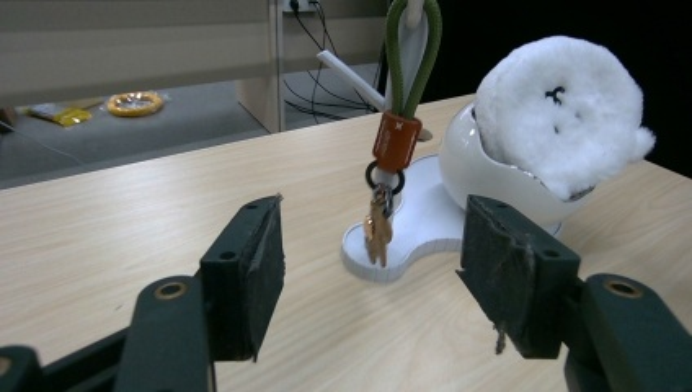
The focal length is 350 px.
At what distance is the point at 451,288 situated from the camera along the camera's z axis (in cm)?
28.4

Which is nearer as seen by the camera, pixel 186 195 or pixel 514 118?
pixel 514 118

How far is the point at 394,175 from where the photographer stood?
244mm

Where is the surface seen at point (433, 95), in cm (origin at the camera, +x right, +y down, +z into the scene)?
(35.0, -39.1, 138.7)

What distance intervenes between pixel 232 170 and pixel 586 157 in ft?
1.126

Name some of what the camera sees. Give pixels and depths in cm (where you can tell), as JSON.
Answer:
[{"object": "keyring", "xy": [395, 142]}, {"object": "fluffy white toy", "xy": [562, 110], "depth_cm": 28.9}, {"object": "white bowl", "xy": [464, 169], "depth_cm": 29.3}]

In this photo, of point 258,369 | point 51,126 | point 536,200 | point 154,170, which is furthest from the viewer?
point 51,126

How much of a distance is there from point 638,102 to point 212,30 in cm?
144.0

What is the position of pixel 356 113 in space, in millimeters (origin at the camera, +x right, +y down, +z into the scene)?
(69, -456, 1978)

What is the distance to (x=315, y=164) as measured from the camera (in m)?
0.424

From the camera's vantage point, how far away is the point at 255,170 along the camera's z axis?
1.323 ft

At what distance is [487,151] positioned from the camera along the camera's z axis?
0.920 feet

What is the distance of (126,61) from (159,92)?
87.3cm

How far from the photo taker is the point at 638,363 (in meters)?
0.048

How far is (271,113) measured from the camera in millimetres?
1747

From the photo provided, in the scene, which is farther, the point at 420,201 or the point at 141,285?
the point at 420,201

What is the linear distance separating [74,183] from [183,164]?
0.106 metres

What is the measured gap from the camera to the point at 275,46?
152.5 cm
